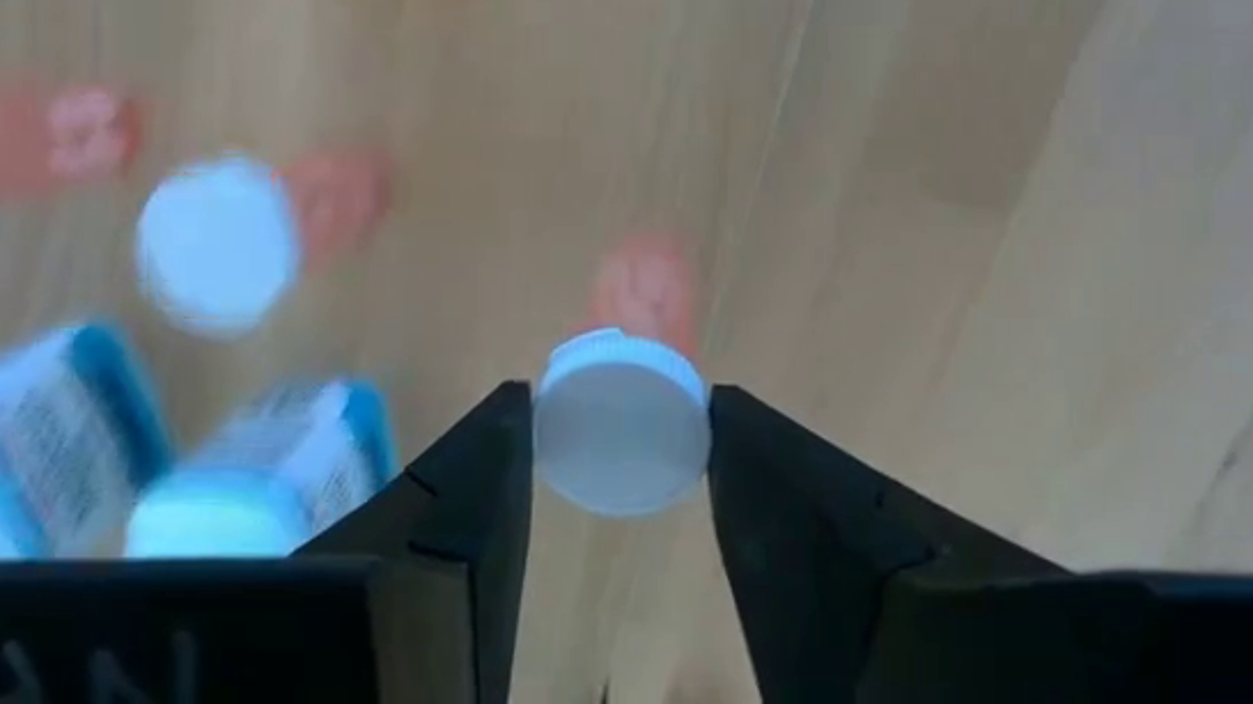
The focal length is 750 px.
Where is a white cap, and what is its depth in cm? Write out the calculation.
Pixel: (625, 439)
Opposite edges: (621, 331), (621, 514)
Size in the image = 514 - 331 = 183 px
Real size ~ 2.6 cm
Depth = focal length * real size / size in the image = 750 * 2.6 / 183 = 10.7 cm
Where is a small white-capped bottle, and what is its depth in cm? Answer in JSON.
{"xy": [299, 462], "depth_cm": 16.0}
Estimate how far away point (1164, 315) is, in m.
0.218
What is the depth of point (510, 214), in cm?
18.2
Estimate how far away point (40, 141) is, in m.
0.171
